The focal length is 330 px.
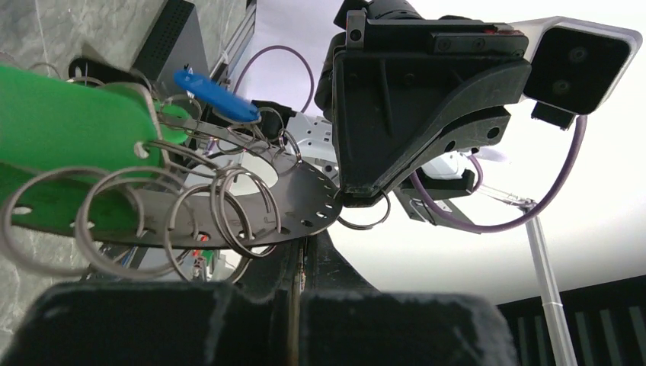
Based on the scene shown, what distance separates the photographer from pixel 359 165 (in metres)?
0.133

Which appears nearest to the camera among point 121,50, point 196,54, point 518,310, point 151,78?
point 121,50

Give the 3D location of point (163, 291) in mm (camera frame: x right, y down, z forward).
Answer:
(-17, 11, 34)

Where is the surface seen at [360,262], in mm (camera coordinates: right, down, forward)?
(260, 522, 2216)

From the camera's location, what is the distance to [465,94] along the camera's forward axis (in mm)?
159

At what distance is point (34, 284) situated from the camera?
0.261 meters

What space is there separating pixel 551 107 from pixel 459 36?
0.082m

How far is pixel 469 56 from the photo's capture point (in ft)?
0.559

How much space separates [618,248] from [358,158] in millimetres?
1834

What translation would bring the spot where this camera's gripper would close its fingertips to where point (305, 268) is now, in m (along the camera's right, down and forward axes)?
(0.002, 0.005, -0.061)

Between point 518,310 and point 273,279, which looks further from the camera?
point 518,310

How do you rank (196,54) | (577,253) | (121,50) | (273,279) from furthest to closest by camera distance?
(577,253), (196,54), (121,50), (273,279)

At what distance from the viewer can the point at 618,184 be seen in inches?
43.03

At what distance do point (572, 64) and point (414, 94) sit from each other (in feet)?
0.311

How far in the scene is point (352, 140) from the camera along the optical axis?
143mm

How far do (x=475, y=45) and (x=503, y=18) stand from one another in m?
0.576

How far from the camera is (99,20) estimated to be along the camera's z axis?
0.802 ft

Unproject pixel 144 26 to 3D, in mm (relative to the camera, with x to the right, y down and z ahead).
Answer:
(-166, -148, 305)

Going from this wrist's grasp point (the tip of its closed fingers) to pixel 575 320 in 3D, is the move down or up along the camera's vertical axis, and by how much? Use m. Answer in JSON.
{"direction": "down", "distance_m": 0.770}

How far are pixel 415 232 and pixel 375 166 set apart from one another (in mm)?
1751

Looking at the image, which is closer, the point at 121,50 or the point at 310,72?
the point at 121,50

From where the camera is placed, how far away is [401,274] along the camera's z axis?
2261 millimetres

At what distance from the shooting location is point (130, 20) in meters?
0.282

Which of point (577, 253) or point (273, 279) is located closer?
point (273, 279)

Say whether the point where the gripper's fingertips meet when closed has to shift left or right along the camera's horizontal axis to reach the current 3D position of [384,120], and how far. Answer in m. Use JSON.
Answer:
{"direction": "right", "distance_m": 0.035}

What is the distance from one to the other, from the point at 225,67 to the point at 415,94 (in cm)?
50.0

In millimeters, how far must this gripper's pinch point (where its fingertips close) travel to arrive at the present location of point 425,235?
1761
